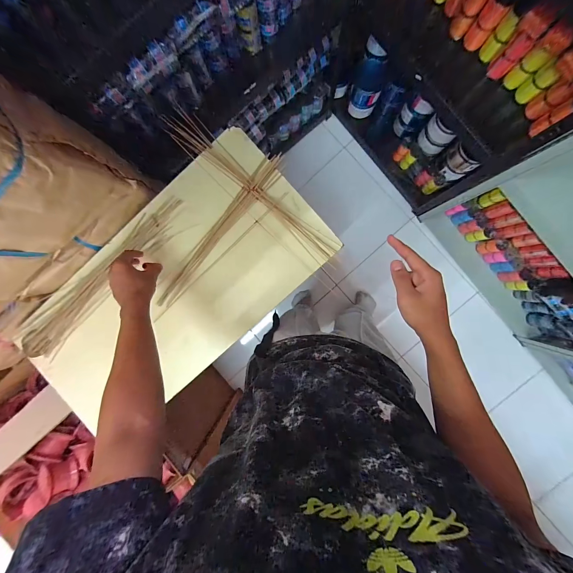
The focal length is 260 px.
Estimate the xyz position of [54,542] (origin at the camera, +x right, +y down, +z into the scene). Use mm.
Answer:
(-180, 198, 198)

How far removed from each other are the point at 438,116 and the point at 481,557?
4.266ft

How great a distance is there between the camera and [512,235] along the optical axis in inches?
41.51

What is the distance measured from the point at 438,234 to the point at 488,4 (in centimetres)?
82.6

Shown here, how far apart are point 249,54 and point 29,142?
0.68 metres

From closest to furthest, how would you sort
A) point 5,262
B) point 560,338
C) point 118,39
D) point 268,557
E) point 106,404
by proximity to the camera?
point 268,557, point 106,404, point 5,262, point 118,39, point 560,338

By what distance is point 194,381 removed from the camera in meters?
0.67

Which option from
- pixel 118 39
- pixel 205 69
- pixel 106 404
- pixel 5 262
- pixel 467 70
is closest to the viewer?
pixel 106 404

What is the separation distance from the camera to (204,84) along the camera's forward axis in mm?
761

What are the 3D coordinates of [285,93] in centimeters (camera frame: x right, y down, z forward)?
(-0.6, -74.0, 97.9)

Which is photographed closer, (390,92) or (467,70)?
(467,70)

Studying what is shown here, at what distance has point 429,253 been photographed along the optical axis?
1.36 meters

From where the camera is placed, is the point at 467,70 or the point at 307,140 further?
the point at 307,140

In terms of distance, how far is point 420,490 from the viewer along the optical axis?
0.663 ft

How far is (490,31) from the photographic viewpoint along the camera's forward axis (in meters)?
0.69

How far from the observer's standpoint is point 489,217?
1086 mm

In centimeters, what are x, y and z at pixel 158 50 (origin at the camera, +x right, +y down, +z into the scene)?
(-28.7, -53.0, 57.5)

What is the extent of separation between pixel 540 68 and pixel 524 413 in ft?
6.01

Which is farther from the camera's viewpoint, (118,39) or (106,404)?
(118,39)

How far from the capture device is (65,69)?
50.6 cm

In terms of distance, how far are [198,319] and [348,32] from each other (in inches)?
49.79

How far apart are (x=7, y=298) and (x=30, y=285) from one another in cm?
4.7

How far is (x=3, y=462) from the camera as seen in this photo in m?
0.83
